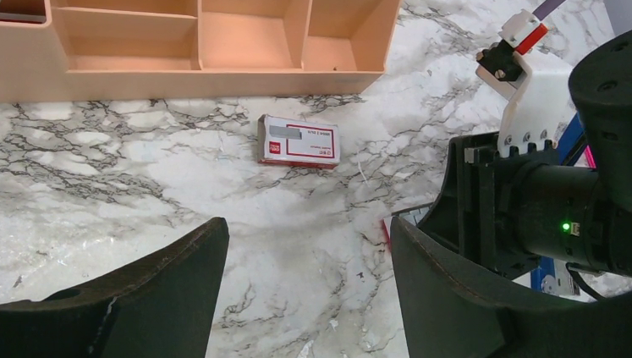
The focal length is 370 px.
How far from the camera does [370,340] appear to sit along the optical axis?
30.7cm

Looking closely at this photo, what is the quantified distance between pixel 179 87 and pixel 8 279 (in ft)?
0.533

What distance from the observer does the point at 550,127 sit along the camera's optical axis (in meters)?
0.234

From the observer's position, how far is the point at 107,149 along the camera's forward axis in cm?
26.3

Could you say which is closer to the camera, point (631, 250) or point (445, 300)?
point (445, 300)

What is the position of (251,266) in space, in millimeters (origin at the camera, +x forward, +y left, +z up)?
(284, 49, -67)

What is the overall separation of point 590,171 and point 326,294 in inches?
8.02

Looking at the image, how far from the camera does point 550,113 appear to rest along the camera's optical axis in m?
0.229

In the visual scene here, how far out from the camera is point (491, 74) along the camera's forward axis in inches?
9.08

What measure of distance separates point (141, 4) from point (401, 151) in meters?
0.255

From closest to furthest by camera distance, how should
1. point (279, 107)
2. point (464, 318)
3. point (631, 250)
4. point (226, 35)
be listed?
point (464, 318) < point (631, 250) < point (226, 35) < point (279, 107)

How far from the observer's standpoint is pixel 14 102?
246mm

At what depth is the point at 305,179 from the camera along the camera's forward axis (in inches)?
12.58

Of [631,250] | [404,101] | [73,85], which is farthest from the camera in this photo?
[404,101]

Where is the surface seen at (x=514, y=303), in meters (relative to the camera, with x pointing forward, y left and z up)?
(0.063, -0.035, -0.022)

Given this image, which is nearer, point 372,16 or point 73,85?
point 73,85

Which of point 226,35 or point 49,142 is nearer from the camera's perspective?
point 49,142

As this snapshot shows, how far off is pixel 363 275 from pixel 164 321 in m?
0.249

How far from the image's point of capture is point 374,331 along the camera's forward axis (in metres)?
0.311

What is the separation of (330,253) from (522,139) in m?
0.170

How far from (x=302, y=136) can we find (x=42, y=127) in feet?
0.602

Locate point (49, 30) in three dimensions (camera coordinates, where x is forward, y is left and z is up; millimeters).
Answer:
(188, 135, 75)

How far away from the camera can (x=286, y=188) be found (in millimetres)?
310
